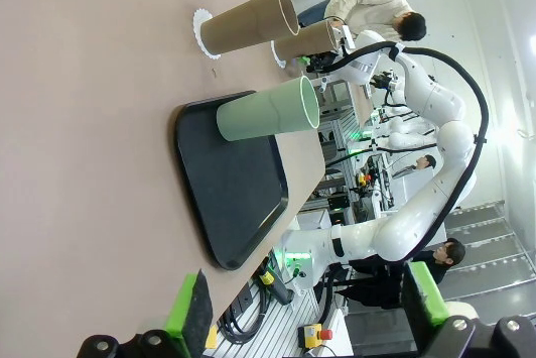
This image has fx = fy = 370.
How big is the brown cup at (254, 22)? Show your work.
Physical size: about 16.9 cm
Edge pixels: (202, 40), (293, 9)
Size in pixels = sqrt((293 - 202)^2 + (40 - 9)^2) = 96 px
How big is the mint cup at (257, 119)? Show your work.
Physical size: about 17.0 cm
Edge pixels: (221, 132), (316, 99)
Size in pixels = sqrt((316 - 221)^2 + (132 - 99)^2) = 101 px
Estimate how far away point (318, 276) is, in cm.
109.1
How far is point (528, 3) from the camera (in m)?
2.94
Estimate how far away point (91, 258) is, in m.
0.31
